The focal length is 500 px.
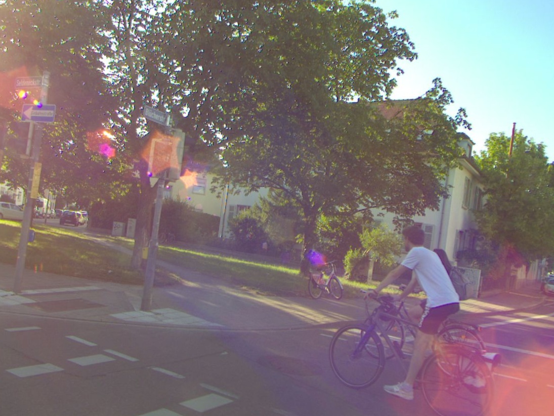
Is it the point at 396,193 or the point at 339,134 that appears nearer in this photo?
the point at 339,134

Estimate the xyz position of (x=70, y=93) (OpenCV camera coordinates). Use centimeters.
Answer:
(-586, -311, 1377)

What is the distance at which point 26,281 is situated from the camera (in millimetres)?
9661

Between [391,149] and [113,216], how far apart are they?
90.9 ft

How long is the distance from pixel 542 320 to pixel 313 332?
13848 millimetres

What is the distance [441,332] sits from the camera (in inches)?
202

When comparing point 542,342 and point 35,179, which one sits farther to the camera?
point 35,179

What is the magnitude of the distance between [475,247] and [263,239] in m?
16.3

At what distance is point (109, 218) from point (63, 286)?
1308 inches

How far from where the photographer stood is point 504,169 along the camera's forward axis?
34.5 m

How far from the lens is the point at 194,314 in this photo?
357 inches

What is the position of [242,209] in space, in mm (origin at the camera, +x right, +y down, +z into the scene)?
(-2790, 140, 39101)

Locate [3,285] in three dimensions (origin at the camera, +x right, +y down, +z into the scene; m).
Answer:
(-5.25, 1.42, 9.06)

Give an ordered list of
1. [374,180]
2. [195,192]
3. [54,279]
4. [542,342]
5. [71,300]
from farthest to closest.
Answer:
[195,192] → [374,180] → [542,342] → [54,279] → [71,300]

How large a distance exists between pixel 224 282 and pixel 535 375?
27.0 feet

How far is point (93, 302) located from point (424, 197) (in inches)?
535

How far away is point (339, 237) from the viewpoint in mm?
29852

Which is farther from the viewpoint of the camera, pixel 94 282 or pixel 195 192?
pixel 195 192

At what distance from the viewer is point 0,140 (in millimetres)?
13948

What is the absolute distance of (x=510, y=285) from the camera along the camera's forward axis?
43.4m

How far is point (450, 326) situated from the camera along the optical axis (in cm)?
512

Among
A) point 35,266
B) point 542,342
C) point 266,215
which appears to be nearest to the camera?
point 35,266

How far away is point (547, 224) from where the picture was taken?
31.8 metres
